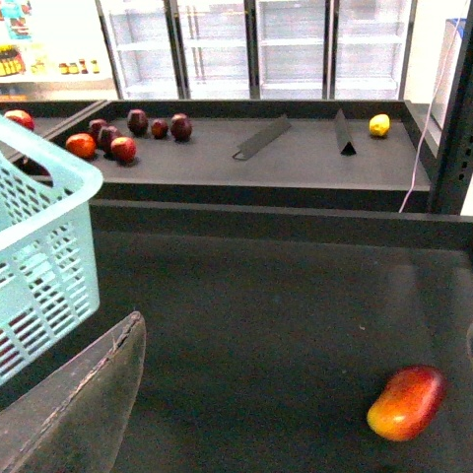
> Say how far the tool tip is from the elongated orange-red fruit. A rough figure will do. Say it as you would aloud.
sixteen inches
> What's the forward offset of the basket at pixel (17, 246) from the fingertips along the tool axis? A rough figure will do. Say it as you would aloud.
eight inches
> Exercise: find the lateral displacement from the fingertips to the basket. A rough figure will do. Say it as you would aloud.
nine inches left
